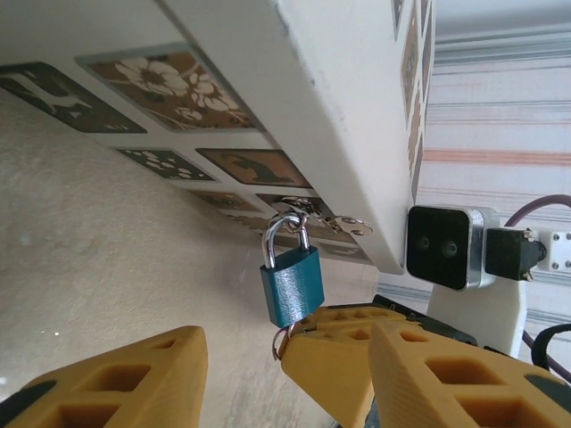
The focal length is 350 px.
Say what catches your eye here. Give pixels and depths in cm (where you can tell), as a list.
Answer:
- white box (339, 107)
- small blue-teal padlock (291, 285): 13.0 cm

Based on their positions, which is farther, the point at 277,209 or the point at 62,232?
the point at 277,209

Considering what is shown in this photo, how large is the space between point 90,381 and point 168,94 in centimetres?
5.8

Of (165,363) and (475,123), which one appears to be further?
(475,123)

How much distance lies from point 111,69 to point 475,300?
191 mm

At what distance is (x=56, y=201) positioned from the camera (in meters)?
0.100

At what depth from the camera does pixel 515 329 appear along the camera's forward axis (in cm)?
16.4

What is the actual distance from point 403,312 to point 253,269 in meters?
0.090

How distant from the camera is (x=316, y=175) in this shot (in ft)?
0.317

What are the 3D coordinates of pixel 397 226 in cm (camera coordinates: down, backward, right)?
(0.7, -16.2, 5.4)

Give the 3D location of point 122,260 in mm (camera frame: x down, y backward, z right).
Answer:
(17, -123, -57)

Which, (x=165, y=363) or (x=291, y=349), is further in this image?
(x=291, y=349)

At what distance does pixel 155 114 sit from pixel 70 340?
0.078 metres

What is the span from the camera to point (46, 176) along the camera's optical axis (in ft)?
0.318

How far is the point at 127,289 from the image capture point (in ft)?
0.414

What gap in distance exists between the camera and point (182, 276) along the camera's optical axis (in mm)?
153

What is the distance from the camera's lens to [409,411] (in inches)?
2.60

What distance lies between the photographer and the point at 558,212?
64.0cm
